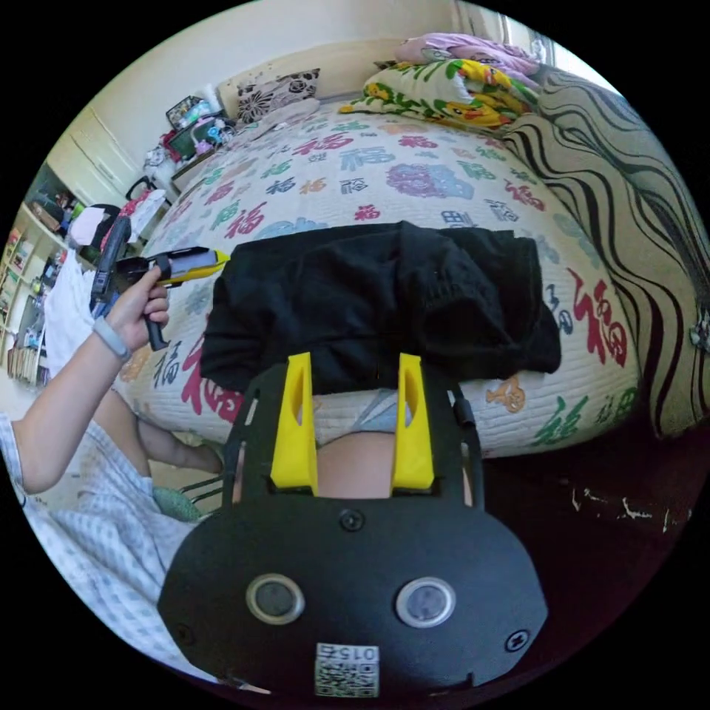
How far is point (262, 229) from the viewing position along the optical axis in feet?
1.189

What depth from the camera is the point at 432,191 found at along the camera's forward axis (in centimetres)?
31.0

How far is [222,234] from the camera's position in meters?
0.396

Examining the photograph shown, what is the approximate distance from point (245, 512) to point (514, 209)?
55.6 centimetres

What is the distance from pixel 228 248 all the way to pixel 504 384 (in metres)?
0.562

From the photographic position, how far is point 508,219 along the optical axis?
27.3 cm

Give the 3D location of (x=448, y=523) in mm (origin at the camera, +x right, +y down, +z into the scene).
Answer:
(25, 44, 42)

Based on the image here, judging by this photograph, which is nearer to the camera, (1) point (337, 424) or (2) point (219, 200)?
(1) point (337, 424)

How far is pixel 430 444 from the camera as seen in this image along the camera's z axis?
0.227 feet

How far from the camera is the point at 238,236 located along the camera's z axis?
377mm

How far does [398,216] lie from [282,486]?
0.389 m

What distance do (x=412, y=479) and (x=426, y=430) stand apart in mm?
21

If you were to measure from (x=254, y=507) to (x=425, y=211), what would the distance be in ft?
1.376

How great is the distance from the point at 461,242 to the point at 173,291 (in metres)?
0.617

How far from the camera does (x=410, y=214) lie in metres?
0.300

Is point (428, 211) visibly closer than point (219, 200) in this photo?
Yes

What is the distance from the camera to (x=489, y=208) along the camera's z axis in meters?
0.284

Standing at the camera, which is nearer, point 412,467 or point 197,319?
point 412,467

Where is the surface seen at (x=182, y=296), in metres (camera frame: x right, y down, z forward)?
(-0.394, -0.145, 0.371)

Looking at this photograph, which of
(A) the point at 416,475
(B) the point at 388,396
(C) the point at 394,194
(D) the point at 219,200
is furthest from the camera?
(D) the point at 219,200

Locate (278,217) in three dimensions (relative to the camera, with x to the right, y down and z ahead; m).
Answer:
(-0.158, -0.297, 0.363)

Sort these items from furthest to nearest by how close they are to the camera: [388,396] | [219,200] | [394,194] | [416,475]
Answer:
[219,200] > [394,194] > [388,396] > [416,475]

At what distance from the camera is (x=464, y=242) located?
24.5 centimetres
